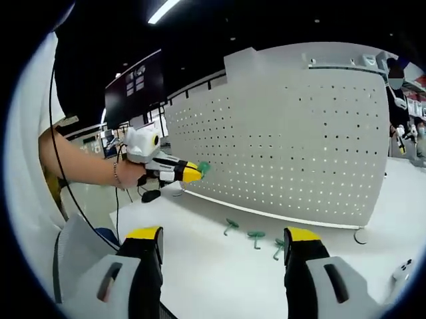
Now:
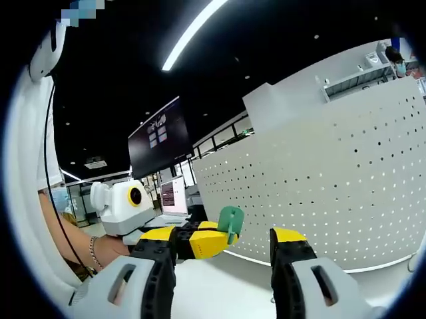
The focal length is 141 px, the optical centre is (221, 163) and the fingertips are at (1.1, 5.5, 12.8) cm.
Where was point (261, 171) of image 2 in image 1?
[230, 124]
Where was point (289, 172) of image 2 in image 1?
[254, 128]
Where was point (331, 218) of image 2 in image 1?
[286, 174]
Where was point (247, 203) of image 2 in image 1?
[215, 151]
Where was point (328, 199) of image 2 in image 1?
[285, 156]
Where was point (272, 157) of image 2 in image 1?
[240, 110]
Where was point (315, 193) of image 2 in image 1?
[274, 150]
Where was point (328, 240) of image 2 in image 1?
[283, 193]
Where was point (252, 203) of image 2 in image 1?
[220, 152]
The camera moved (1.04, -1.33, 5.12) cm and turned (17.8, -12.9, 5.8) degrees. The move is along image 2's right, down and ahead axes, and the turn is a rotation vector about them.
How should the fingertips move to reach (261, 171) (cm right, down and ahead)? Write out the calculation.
Match in image 1: (230, 124)
Lens distortion: small
With the camera's turn undone = (230, 124) rotated by (-17.8, 12.9, -5.8) degrees = (260, 166)
Shift in y = 166 - 171 = -5 px, too small to triangulate
Depth ≈ 31.0 cm
Right of the camera ≈ 9.1 cm
Down from the camera ≈ 1.9 cm
From the fingertips = (right, down, depth) - fingertips = (9.1, 1.9, 31.0) - (1.1, 5.5, 12.8) = (8.0, -3.6, 18.2) cm
If I closed now, would that point be between the fingertips? no
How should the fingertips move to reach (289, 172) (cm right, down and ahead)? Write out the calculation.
Match in image 1: (254, 128)
Lens distortion: small
With the camera's turn undone = (254, 128) rotated by (-17.8, 12.9, -5.8) degrees = (287, 167)
Shift in y = 167 - 172 = -5 px, too small to triangulate
Depth ≈ 25.7 cm
Right of the camera ≈ 13.7 cm
Down from the camera ≈ 1.8 cm
From the fingertips = (right, down, depth) - fingertips = (13.7, 1.8, 25.7) - (1.1, 5.5, 12.8) = (12.6, -3.7, 12.9) cm
If I closed now, would that point be between the fingertips? no
